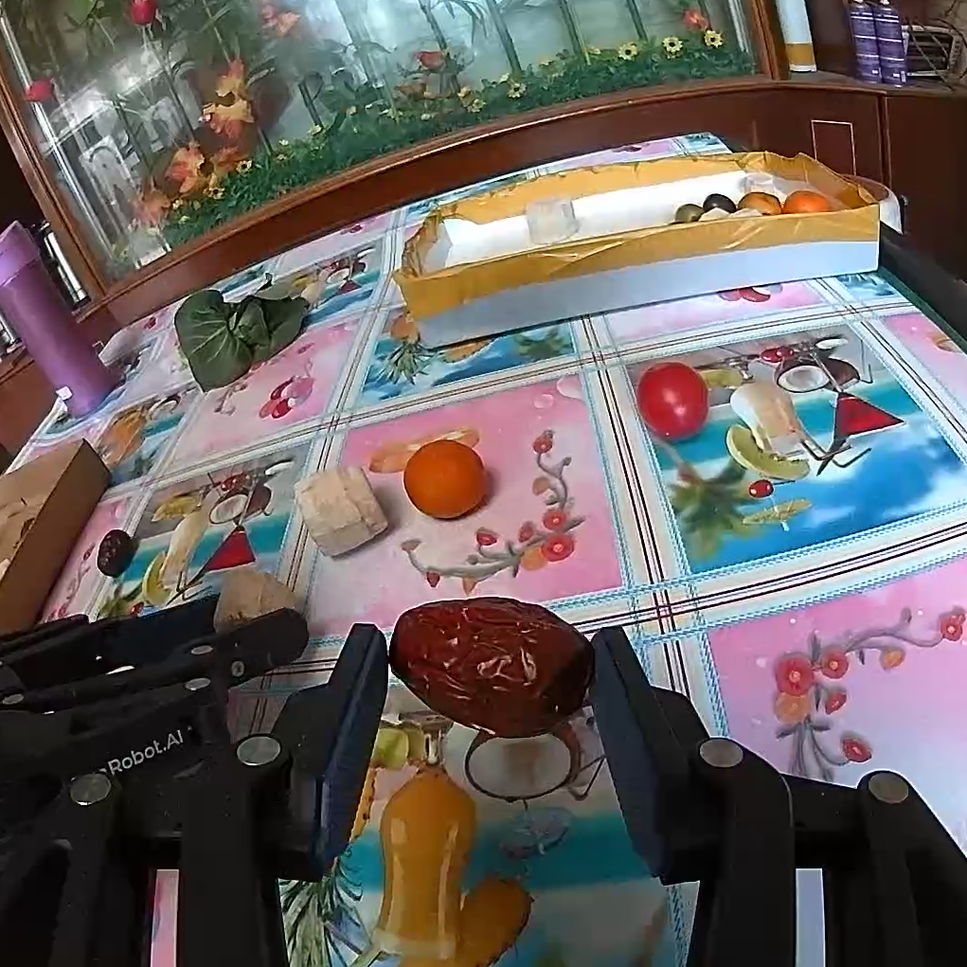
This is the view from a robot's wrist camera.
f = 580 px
Looking through the camera, the red tomato seen at (672,392) is about 0.216 m away.
The physical width of the wrinkled red date comes out to 0.027 m.
From the lens, the pale cut block seen at (336,503) is about 0.223 m away.
A gripper closing on the pale cut block seen at (336,503) needs an opening of about 0.030 m.
In the real world, the longest dimension of the wrinkled red date is about 0.041 m.
